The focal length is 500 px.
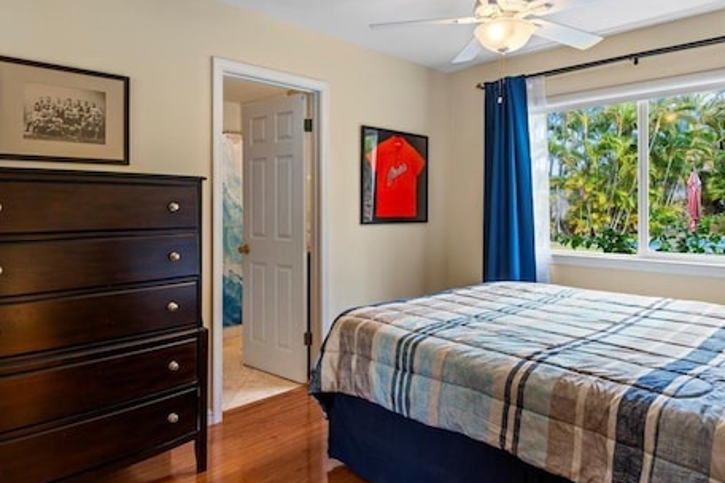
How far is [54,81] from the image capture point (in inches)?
94.4

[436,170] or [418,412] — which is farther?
[436,170]

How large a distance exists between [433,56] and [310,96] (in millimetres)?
1149

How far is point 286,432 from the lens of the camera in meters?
2.92

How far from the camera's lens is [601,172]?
3.65 metres

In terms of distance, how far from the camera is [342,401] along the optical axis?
244 cm

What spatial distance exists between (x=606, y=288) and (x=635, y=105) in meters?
1.31

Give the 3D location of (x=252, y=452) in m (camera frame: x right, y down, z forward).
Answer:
(-0.57, 1.09, 2.70)

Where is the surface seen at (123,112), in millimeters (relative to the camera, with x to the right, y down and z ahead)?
(-1226, -671, 2613)

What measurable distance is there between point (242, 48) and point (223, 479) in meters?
2.39

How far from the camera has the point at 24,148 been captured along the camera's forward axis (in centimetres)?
235

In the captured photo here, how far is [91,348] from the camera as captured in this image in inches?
84.1

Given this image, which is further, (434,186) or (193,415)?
(434,186)

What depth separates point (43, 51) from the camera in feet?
7.78

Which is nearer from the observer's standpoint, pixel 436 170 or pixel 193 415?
pixel 193 415

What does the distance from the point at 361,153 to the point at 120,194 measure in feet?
6.59

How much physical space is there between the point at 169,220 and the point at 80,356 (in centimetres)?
66

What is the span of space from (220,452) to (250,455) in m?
0.17

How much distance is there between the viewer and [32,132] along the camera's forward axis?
2.36 meters

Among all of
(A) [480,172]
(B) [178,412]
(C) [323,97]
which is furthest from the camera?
(A) [480,172]

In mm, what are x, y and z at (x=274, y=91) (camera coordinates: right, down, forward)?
(-736, -1269, 4216)

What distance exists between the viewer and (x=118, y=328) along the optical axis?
7.23ft

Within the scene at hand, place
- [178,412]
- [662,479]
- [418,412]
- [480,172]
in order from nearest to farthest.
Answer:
[662,479] < [418,412] < [178,412] < [480,172]
